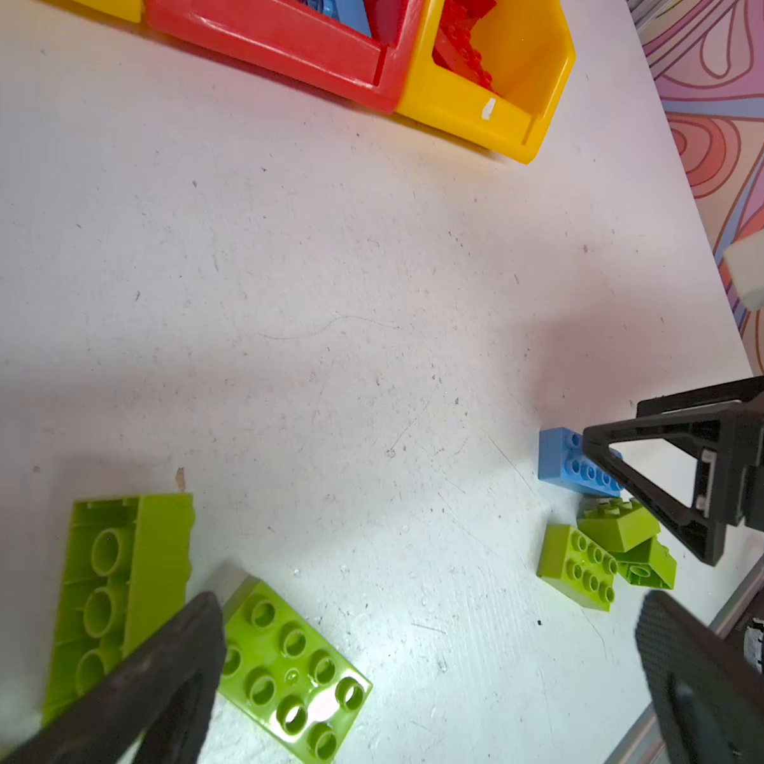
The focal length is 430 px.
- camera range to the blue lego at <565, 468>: 0.272m.
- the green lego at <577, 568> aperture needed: 0.050m.
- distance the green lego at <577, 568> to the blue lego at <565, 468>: 0.055m.
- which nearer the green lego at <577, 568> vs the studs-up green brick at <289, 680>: The studs-up green brick.
